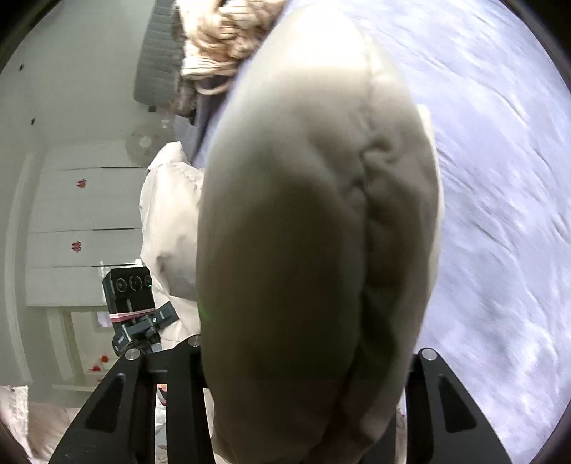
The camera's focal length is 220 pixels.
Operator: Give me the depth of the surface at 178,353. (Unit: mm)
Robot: The distance between the lens and the surface at 178,353 is 74 mm.
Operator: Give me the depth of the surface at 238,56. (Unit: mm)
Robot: The distance between the lens and the surface at 238,56 is 276 mm.
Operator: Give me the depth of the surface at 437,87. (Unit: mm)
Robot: The distance between the lens and the surface at 437,87 is 94 mm.
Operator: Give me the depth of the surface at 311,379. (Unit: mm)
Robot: The distance between the lens and the surface at 311,379 is 57 mm.
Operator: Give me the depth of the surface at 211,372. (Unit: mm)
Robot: The distance between the lens and the surface at 211,372 is 62 mm.
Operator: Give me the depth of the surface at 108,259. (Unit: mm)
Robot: The distance between the lens and the surface at 108,259 is 1840 mm.
